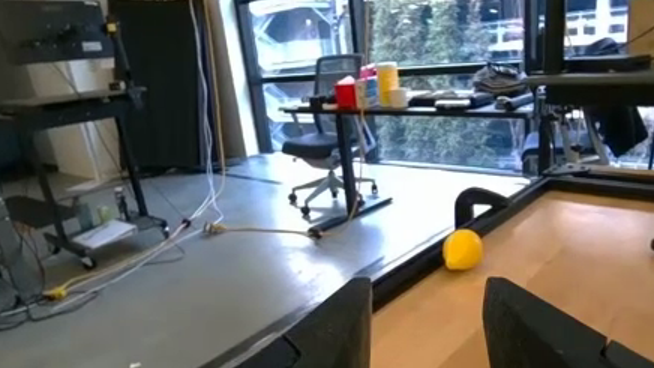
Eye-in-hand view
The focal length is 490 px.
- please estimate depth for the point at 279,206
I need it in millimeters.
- 3207 millimeters
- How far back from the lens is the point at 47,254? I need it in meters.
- 2.889 meters
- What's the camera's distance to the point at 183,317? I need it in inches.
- 77.5 inches
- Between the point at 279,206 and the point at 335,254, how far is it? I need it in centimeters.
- 93.0 centimeters
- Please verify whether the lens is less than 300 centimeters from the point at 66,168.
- no
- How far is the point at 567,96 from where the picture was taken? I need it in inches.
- 39.3 inches
